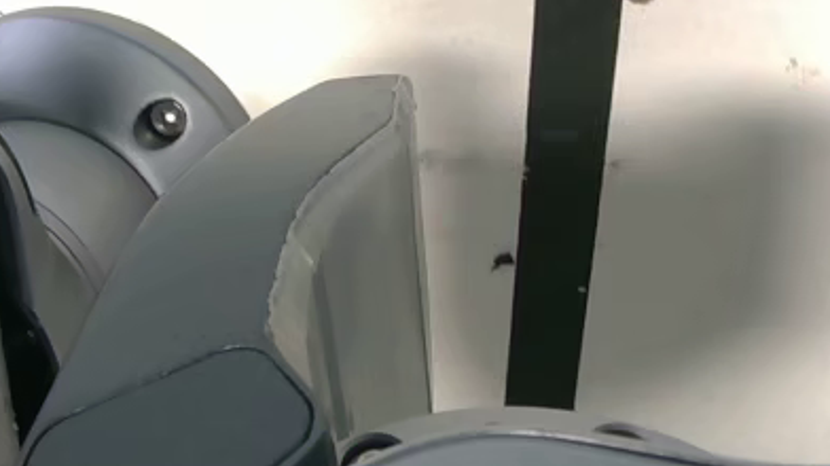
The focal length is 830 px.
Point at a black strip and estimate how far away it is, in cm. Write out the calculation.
Pixel: (566, 170)
Endpoints: (523, 168), (601, 174)
Span in the image = √((601 - 523)² + (174 - 168)²) = 78 px
Actual span ≈ 2.0 cm
Depth = focal length · actual span / span in the image = 830 · 2.0 / 78 = 21.3 cm
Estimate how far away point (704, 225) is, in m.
0.21
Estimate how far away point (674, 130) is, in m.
0.20
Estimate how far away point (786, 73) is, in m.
0.19
